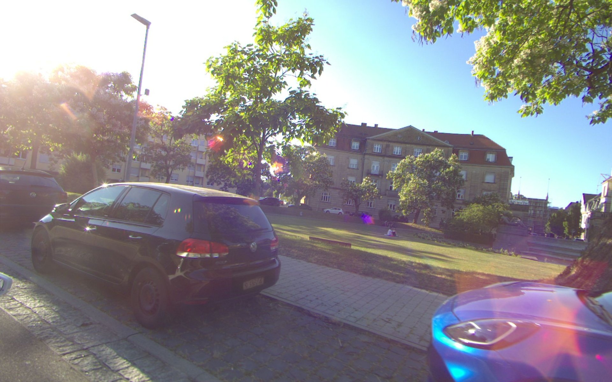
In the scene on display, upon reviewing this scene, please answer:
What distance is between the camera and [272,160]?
12.4 m

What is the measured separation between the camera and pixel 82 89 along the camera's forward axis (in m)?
12.3

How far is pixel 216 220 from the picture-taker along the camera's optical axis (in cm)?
341

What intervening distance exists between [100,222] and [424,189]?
48486mm

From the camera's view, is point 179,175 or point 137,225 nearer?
point 137,225

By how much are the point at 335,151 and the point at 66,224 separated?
226 feet

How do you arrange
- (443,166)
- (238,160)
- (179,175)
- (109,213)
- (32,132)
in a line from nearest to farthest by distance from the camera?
(109,213)
(238,160)
(32,132)
(443,166)
(179,175)

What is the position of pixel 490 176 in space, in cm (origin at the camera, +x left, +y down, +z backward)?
(-3845, -463, -6600)

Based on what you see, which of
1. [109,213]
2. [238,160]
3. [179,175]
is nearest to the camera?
[109,213]

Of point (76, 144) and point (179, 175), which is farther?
point (179, 175)

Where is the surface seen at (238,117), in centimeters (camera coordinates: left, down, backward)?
(189, -216, -862)

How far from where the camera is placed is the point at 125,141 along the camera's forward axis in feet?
54.1

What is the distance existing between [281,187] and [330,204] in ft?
72.8

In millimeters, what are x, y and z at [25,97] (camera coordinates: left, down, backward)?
(11951, -4152, -13324)

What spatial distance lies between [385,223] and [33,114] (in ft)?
147

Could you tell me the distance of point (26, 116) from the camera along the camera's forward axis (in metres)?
11.9

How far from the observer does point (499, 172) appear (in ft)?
214

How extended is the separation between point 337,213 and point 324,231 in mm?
37673

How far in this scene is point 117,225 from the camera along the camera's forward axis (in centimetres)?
358

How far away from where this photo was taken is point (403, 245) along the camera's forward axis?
25.1 meters

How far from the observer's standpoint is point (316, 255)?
790 centimetres

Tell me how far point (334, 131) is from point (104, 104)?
9.69 meters

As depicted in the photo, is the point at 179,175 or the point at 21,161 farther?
the point at 179,175
